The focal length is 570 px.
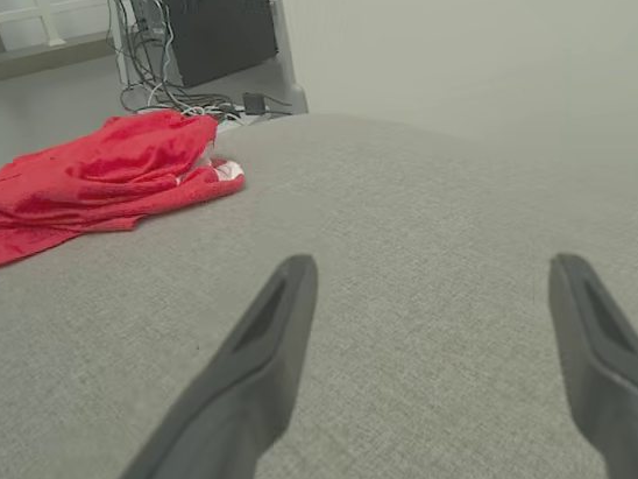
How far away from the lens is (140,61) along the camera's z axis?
2.212 metres

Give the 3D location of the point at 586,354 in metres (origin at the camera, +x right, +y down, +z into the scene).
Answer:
(0.038, 0.017, 0.077)

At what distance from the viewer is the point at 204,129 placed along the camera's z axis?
1.563 ft

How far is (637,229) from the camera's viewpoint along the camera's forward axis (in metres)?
0.318

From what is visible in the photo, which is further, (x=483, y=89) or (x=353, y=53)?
(x=353, y=53)

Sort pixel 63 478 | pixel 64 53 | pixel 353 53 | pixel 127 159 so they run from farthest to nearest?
pixel 64 53
pixel 353 53
pixel 127 159
pixel 63 478

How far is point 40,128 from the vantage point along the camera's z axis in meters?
2.109

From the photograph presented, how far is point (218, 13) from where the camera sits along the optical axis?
226.4 cm

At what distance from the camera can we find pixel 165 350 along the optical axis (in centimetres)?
29.6

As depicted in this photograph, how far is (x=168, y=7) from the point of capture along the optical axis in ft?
6.815

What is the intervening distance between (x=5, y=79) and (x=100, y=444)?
9.833 ft

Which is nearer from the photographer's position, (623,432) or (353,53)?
(623,432)

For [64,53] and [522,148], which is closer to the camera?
[522,148]

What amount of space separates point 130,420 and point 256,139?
354mm

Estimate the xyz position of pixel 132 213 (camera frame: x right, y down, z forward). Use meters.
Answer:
(-0.127, -0.018, 0.422)

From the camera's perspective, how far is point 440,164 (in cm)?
45.1

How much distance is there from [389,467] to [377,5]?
0.875 metres

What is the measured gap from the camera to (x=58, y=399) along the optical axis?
28.5 centimetres

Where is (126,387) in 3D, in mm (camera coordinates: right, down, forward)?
(-86, 67, 280)

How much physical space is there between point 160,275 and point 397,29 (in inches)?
28.21

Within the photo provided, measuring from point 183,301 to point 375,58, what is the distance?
2.549ft

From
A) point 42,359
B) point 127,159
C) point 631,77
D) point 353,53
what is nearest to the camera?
point 42,359

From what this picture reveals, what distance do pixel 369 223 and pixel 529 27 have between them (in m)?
0.531
